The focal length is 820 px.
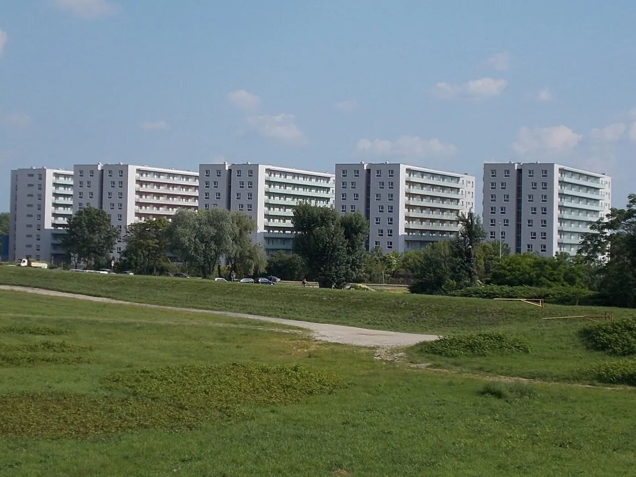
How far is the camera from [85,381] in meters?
23.6

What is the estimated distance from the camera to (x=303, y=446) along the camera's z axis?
56.2 feet

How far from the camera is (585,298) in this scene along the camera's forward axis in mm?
56737

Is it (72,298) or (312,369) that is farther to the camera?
(72,298)

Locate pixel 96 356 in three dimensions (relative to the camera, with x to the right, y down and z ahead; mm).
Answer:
(-7777, 4153, 28675)

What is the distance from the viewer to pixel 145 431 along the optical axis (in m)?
18.1

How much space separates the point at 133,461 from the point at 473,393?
11.1 metres

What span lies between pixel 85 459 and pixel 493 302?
37.0 m

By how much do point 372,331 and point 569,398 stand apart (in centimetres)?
2284

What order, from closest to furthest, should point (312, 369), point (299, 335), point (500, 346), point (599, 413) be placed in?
point (599, 413) → point (312, 369) → point (500, 346) → point (299, 335)

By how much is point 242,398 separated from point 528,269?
195ft

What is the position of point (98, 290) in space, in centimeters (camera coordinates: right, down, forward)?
(-1821, 432, 6759)

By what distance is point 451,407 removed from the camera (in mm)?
21518

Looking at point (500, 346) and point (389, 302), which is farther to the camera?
point (389, 302)

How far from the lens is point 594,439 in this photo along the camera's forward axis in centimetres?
1845

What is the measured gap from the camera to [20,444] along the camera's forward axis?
53.9 feet

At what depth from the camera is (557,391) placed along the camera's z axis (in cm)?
2417

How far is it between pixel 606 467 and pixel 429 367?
44.8 feet

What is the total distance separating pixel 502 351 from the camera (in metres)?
31.9

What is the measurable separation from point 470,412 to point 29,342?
1850cm

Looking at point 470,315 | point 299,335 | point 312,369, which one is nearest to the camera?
point 312,369

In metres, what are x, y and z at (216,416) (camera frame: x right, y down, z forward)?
(-2.43, 4.22, 19.70)
